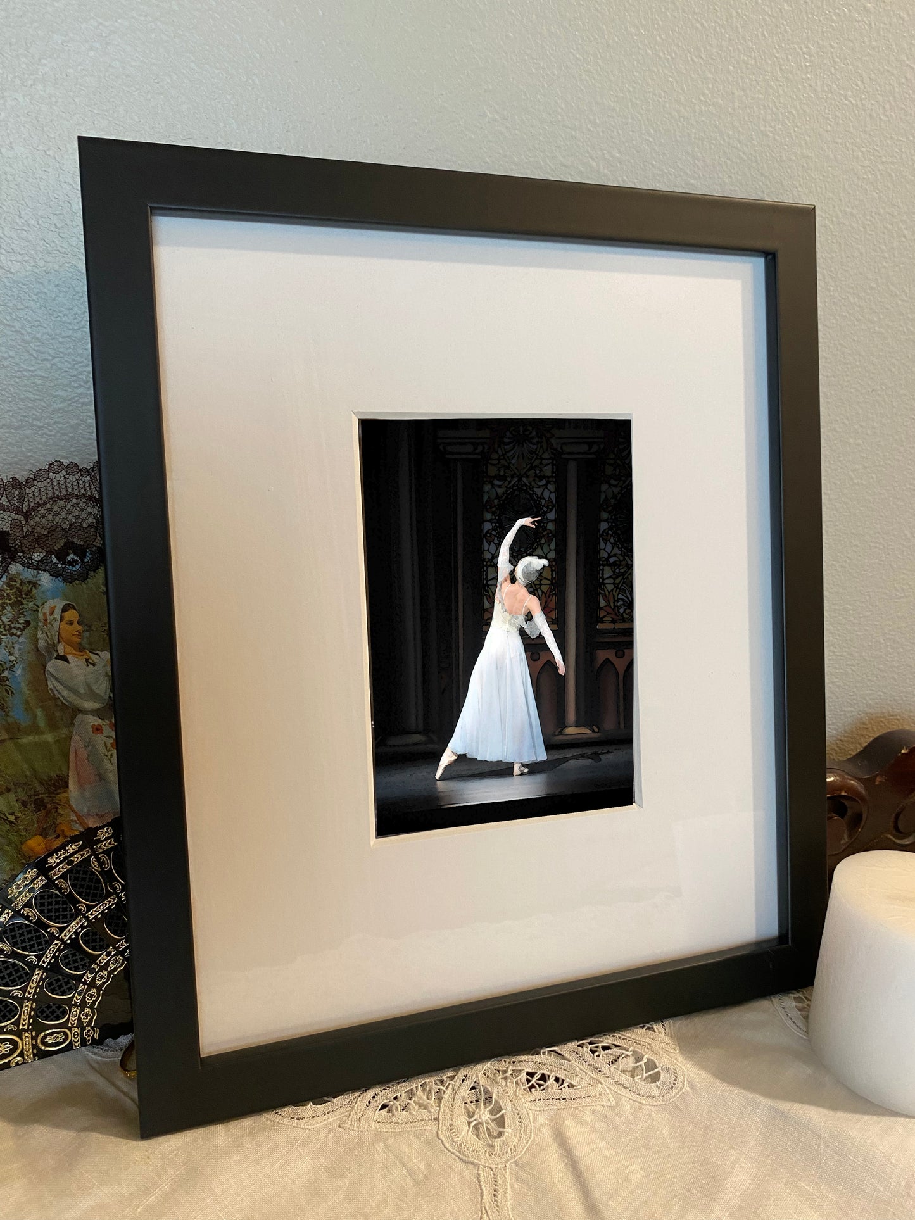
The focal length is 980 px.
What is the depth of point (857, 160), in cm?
56.5
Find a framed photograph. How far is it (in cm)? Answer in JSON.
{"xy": [447, 608], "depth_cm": 44.3}
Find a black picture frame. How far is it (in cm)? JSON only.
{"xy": [152, 606], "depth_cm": 39.6}
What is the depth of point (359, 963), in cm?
43.7
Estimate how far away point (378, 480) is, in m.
0.428
